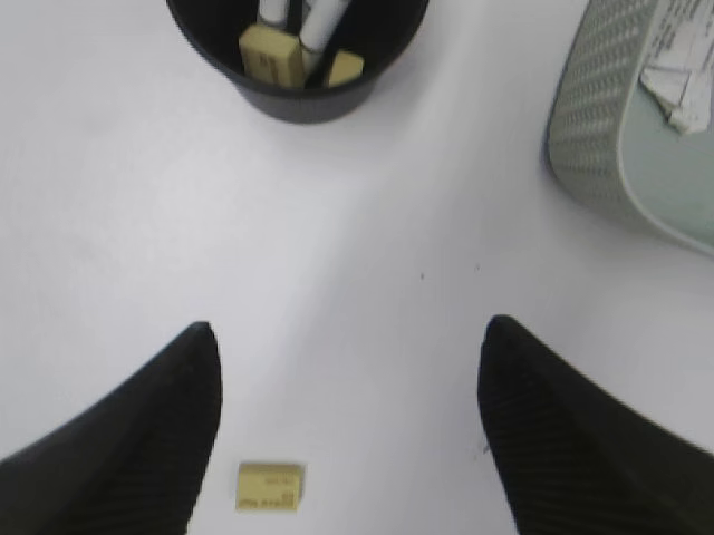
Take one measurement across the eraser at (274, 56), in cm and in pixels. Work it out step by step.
True size ≈ 2.5 cm
Endpoints: (239, 46), (302, 64)
Size in pixels = sqrt((302 - 239)^2 + (64 - 46)^2) = 66 px
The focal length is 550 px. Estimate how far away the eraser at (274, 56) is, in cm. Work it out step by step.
Depth = focal length * true size / size in pixels = 550 * 2.5 / 66 = 20.8 cm
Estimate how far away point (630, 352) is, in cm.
29.8
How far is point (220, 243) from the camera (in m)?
0.270
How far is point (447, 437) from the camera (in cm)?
29.7
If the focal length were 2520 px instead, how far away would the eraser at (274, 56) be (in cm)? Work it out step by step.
Depth = focal length * true size / size in pixels = 2520 * 2.5 / 66 = 95.5 cm
